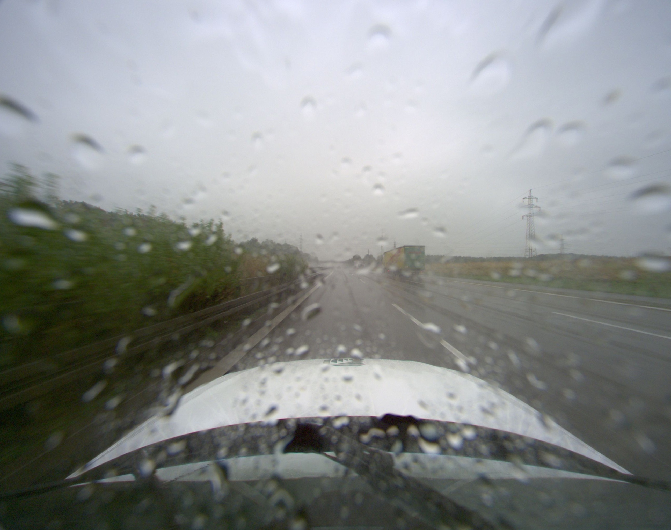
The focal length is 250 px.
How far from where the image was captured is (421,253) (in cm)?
2957

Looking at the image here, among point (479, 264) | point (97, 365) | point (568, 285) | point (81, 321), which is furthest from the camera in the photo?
point (479, 264)

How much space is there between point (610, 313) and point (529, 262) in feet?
78.9

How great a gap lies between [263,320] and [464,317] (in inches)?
219

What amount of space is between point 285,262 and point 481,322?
842 cm

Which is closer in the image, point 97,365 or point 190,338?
point 97,365

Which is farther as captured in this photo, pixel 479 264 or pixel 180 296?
pixel 479 264

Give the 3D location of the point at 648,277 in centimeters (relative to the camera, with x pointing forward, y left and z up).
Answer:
(1453, -1785, -78)

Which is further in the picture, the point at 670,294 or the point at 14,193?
the point at 670,294

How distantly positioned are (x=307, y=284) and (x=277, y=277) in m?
7.57

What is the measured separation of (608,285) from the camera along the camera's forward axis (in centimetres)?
1580

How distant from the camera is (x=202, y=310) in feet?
13.7

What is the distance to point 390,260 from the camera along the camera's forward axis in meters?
30.0

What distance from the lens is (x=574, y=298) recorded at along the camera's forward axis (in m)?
10.5

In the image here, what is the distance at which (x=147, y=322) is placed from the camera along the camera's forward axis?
3.05 meters

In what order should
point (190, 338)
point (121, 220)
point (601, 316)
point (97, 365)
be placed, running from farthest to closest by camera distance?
point (601, 316) > point (190, 338) > point (121, 220) > point (97, 365)

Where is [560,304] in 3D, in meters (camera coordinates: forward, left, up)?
(9.07, -7.94, -1.47)

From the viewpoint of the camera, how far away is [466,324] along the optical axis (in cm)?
619

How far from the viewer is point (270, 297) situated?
9.56 meters

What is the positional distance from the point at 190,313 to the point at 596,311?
10.7m

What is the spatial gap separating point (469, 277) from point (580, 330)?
25.5 meters

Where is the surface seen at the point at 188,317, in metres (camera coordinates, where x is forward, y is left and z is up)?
(4.04, 2.44, -0.87)

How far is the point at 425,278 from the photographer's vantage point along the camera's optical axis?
2940 centimetres
